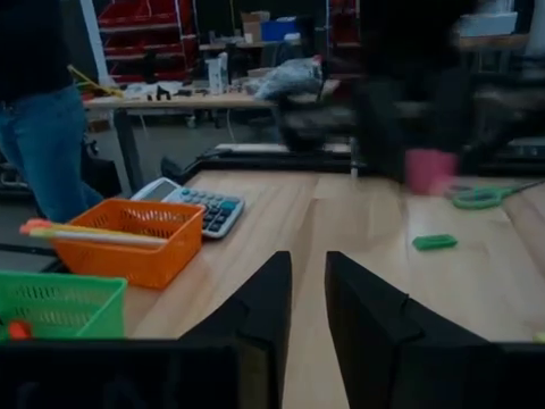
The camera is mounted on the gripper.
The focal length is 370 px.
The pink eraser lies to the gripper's right.
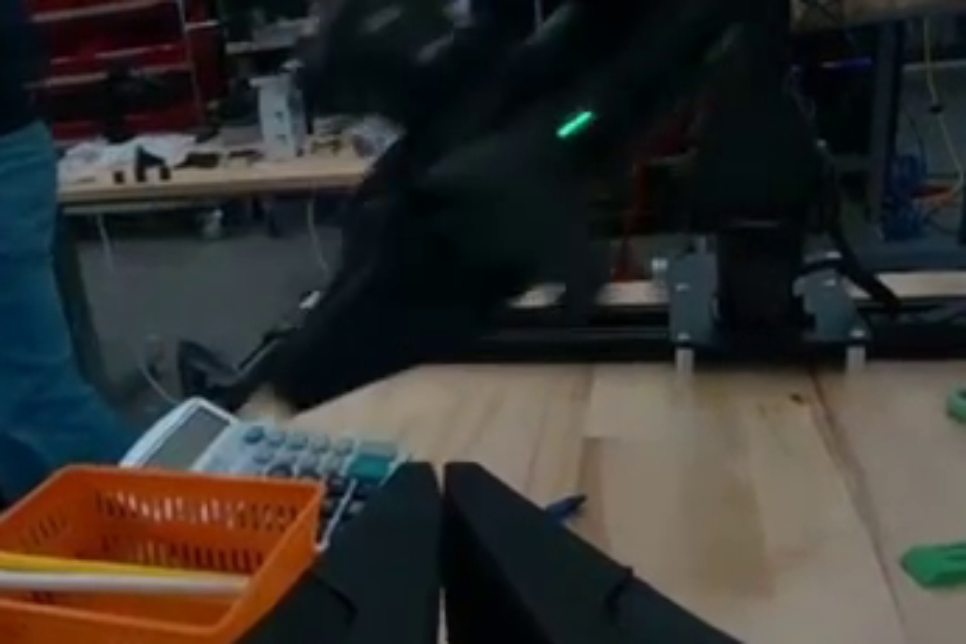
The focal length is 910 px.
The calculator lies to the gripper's left.
